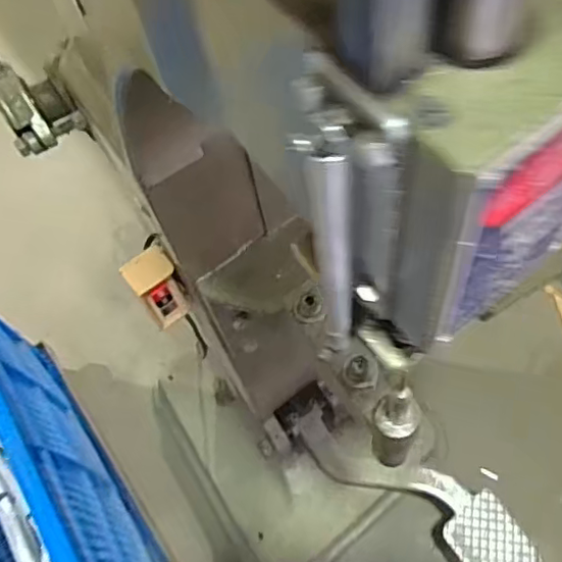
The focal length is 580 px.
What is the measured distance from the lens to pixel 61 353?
1.62 meters

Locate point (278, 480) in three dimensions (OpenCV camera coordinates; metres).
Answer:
(0.012, 0.390, 1.340)

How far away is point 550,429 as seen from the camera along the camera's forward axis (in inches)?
54.57

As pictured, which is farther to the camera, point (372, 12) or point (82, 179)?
point (82, 179)

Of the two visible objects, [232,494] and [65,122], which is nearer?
[65,122]

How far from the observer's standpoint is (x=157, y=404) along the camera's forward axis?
1517mm

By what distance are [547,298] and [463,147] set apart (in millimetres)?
1538

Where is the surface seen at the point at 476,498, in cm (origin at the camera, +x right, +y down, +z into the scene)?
(40.0, 41.6, 123.3)

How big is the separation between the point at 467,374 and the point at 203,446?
2.026ft

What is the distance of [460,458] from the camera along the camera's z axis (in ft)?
4.61

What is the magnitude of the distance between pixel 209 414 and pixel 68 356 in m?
0.44

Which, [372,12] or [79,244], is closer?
[372,12]

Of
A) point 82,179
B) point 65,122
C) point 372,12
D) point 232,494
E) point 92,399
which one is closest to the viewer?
point 372,12

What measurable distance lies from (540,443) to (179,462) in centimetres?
81.8

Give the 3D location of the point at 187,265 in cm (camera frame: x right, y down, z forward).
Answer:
(-9.2, -2.3, 64.2)

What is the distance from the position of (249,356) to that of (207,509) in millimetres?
305

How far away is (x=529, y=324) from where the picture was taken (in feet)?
4.76

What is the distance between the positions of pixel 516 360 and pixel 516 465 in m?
0.23

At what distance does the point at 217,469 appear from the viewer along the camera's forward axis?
135.2 centimetres

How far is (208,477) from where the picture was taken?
1.36 m

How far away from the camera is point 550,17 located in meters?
0.14

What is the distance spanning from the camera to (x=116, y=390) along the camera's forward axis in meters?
1.65

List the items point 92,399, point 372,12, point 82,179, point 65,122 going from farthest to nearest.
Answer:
point 82,179 → point 92,399 → point 65,122 → point 372,12
